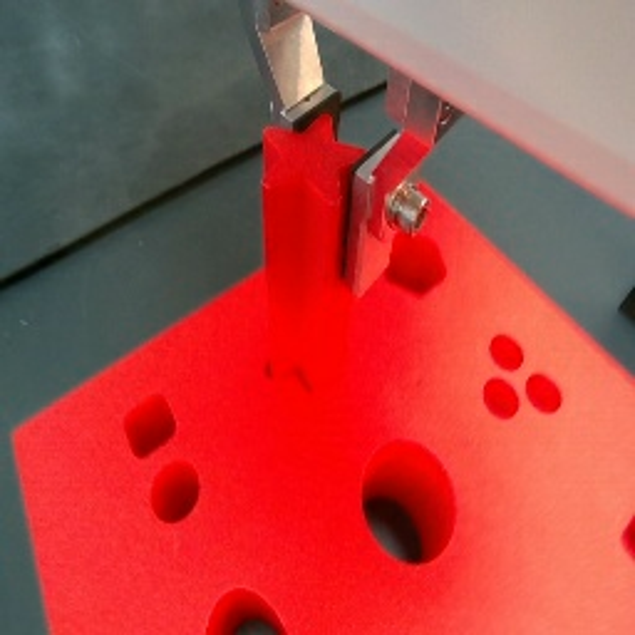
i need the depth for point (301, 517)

14.3 centimetres.

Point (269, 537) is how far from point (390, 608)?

4.5 centimetres.

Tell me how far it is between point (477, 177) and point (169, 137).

25.2 centimetres.

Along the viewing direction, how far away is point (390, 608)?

12.9 centimetres.

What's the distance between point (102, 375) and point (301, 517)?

9.9 centimetres.

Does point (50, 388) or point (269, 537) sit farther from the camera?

Point (50, 388).

